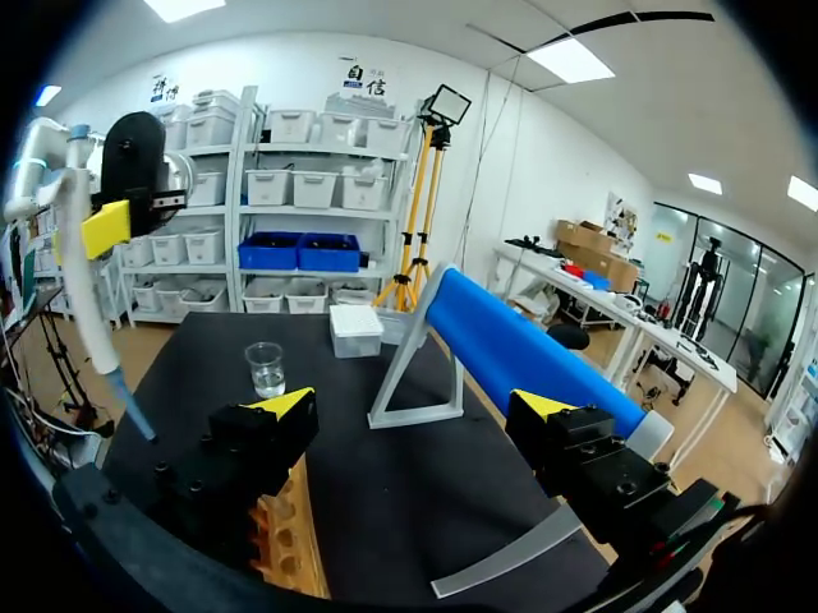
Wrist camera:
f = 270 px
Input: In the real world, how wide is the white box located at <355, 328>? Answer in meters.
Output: 0.108 m
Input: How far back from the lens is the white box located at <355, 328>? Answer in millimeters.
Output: 561 mm
